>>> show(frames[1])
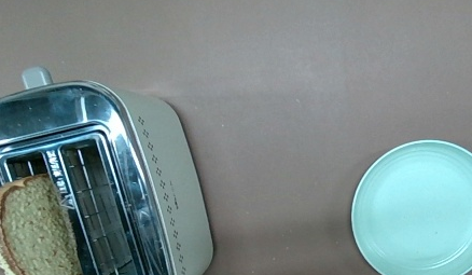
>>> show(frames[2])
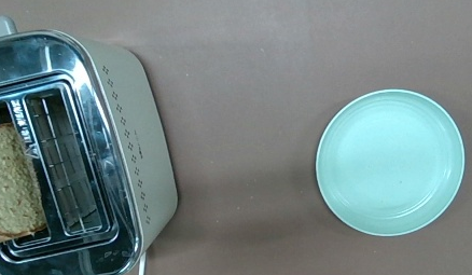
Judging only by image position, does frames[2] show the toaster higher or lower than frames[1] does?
higher
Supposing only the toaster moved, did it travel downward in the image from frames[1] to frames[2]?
no
